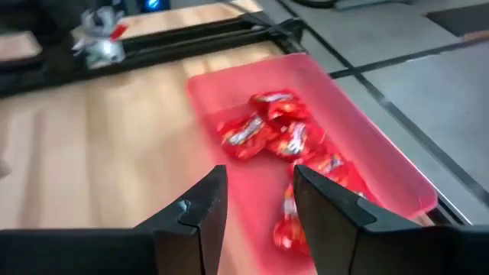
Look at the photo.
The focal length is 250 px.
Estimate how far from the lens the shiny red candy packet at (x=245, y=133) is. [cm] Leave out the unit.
33.4

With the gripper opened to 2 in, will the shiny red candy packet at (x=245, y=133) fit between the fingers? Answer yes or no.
No.

